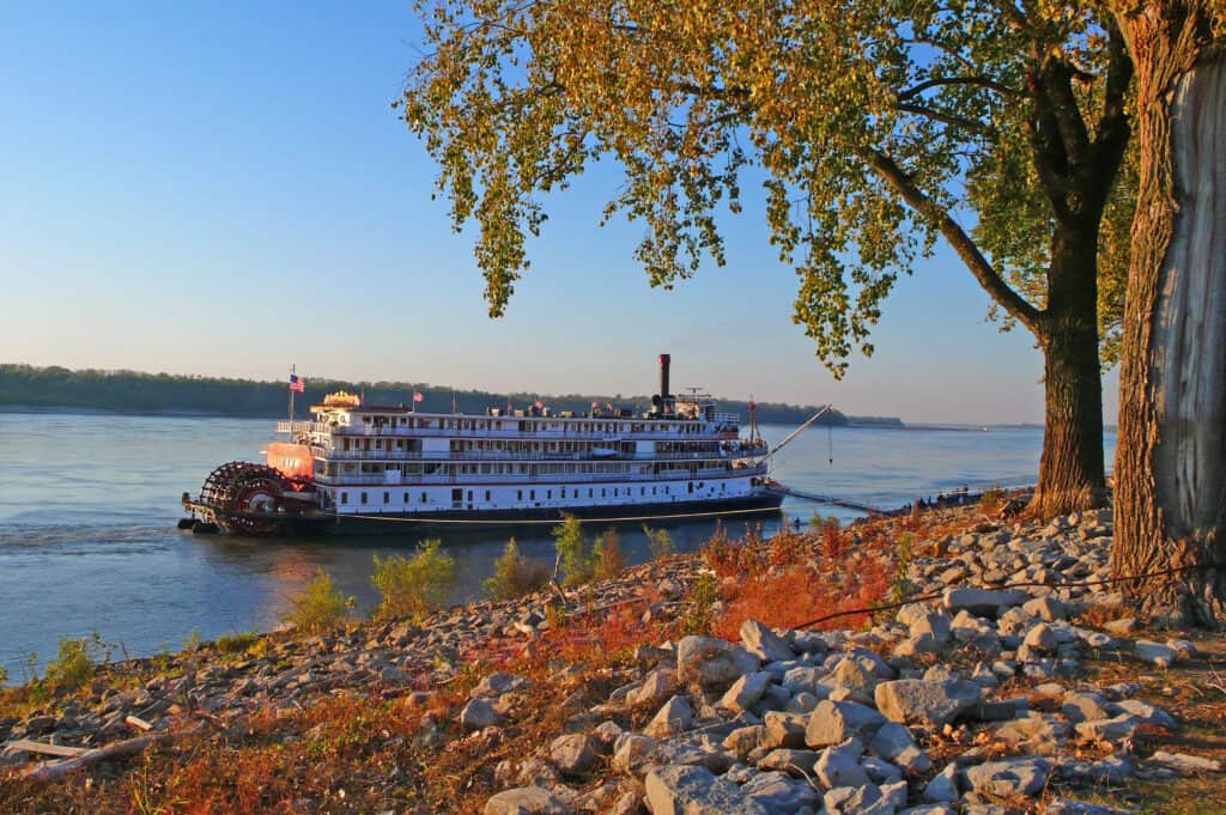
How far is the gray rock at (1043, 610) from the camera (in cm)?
605.1
